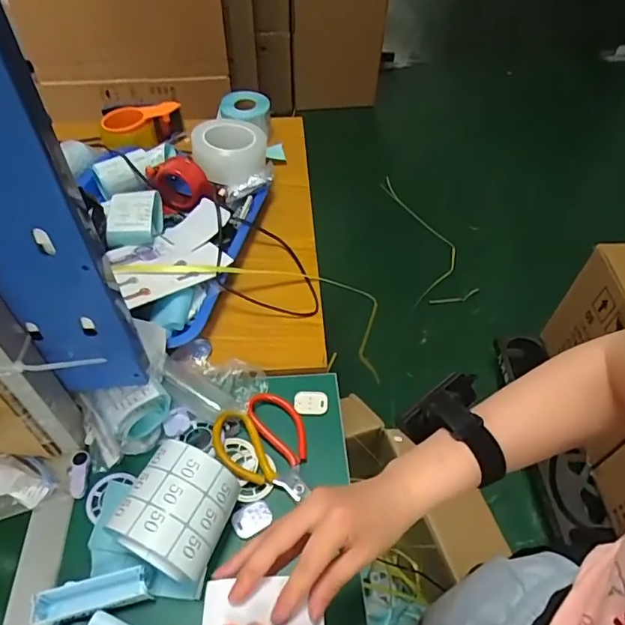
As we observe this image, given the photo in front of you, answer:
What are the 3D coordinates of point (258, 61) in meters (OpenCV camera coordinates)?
(-0.220, -1.034, 2.096)

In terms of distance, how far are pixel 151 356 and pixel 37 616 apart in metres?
0.269

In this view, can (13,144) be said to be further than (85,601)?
No

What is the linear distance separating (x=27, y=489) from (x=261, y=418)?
0.844 feet

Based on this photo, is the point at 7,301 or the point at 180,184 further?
the point at 180,184

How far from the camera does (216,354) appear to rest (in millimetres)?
655

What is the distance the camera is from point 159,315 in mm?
636

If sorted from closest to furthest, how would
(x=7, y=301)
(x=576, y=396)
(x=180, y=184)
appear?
(x=576, y=396) < (x=7, y=301) < (x=180, y=184)

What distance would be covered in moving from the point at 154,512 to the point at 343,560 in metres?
0.200

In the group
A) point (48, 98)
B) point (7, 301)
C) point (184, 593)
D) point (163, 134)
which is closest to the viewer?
point (7, 301)

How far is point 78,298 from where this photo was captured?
17.95 inches

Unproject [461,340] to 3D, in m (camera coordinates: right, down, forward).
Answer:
(0.514, 0.097, 1.760)

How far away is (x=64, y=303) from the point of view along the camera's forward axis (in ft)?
1.498

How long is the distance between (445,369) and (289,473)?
1287 mm

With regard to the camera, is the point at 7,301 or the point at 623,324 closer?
the point at 7,301

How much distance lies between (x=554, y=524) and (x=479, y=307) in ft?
2.399

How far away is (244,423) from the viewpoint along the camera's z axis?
587 millimetres

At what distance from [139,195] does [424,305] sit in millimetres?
1151

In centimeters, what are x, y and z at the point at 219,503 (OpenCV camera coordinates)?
(-8.9, 18.2, 48.7)

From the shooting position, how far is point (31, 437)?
534 mm

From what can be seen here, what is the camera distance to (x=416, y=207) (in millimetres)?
1931

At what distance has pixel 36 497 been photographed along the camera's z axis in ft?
1.757

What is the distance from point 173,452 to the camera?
504 millimetres
